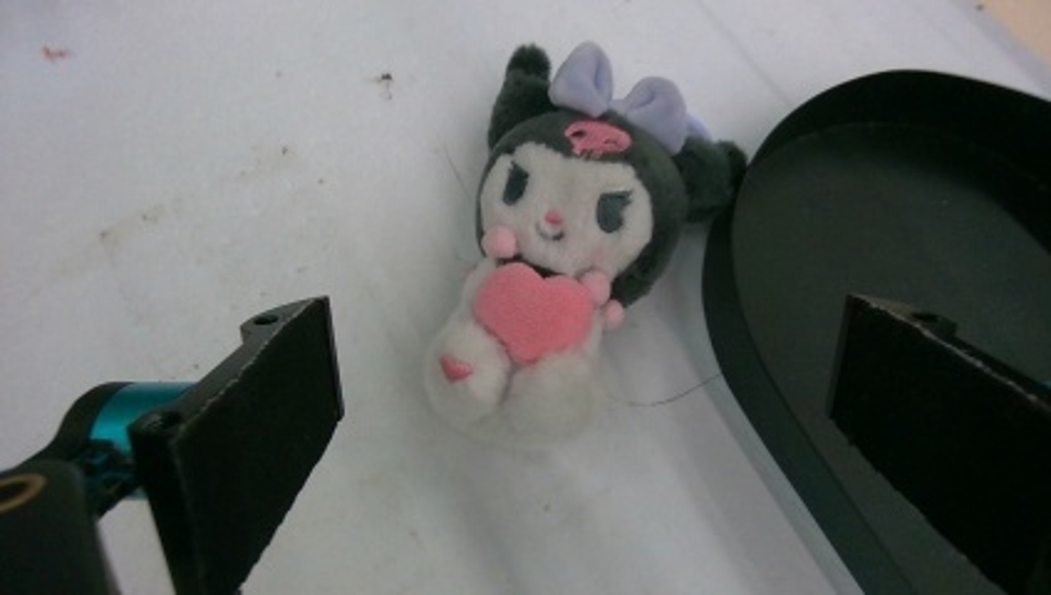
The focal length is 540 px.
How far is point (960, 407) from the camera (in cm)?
6.5
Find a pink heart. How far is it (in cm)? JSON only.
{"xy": [534, 311], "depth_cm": 13.2}
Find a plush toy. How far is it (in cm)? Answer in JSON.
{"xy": [608, 167], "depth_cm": 14.5}
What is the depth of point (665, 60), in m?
0.222
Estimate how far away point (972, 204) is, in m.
0.201
